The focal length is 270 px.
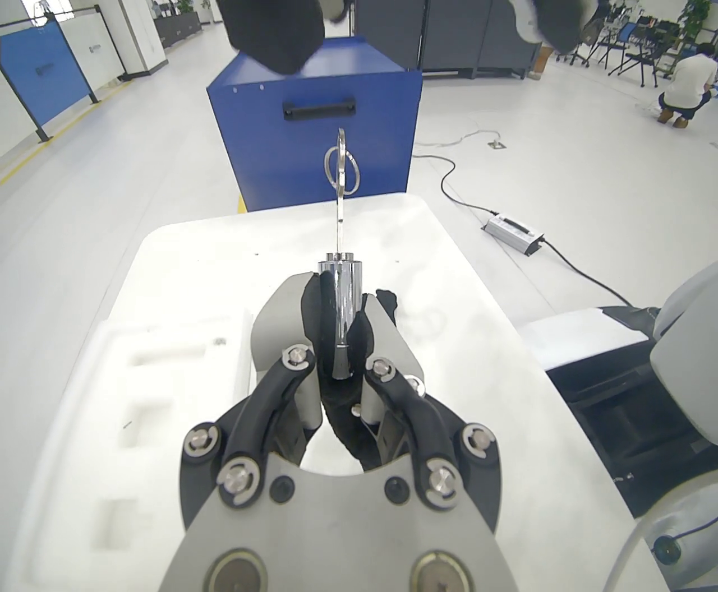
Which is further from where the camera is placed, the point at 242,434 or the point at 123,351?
the point at 123,351

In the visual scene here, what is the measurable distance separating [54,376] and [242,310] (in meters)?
1.222

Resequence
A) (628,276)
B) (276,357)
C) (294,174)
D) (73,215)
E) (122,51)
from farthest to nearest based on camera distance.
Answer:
(122,51) > (73,215) > (628,276) > (294,174) > (276,357)

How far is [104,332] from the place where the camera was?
354 mm

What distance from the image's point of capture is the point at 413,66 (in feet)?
10.924

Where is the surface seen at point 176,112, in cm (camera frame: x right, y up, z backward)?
(-193.2, 218.1, -296.2)

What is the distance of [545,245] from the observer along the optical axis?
4.534 ft

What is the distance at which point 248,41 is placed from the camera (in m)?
0.121

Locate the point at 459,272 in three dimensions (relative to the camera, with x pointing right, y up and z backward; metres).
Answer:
(0.194, 0.047, -0.447)

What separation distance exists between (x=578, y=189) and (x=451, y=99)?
1976 millimetres

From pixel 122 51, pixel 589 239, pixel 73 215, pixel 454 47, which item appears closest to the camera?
pixel 589 239

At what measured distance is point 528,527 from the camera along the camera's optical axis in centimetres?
23.4

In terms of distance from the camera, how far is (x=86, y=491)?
0.234 meters

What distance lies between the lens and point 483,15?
2898 millimetres

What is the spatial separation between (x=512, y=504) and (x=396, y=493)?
11.34 inches

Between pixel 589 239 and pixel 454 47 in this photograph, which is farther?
pixel 454 47

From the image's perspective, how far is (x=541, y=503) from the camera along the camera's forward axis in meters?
0.244

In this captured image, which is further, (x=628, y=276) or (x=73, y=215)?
(x=73, y=215)

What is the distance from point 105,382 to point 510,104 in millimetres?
3965

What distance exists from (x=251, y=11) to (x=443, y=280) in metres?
0.399

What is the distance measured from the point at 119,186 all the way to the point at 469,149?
272.6cm

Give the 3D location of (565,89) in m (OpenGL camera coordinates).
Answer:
(2.876, 2.728, -3.180)

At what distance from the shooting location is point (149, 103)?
3.283m
